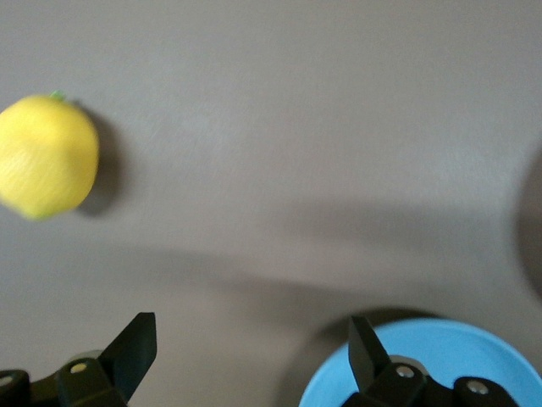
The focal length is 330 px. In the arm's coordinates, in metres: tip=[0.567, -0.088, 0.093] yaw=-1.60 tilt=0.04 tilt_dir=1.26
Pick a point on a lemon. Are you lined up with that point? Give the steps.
Lemon: pixel (47, 157)
Where the gripper would land: (266, 274)
Offset right in the image ~ -0.128 m
Offset up in the image ~ 0.092 m
Image right, in the arm's axes = (cos(yaw), sin(yaw)) = (cos(-1.60), sin(-1.60)) = (-0.029, -1.000)
Image up, in the arm's axes = (-sin(yaw), cos(yaw)) = (1.000, -0.029)
Move = offset right * image right + offset up * image up = -0.128 * (-0.029, -1.000) + 0.092 * (1.000, -0.029) = (0.096, 0.125) m
New position = tip + move = (0.567, -0.088) + (0.096, 0.125) = (0.663, 0.037) m
Length of the move = sqrt(0.096**2 + 0.125**2) = 0.158 m
Lined up (within 0.02 m)? 0.158 >= 0.02, so no
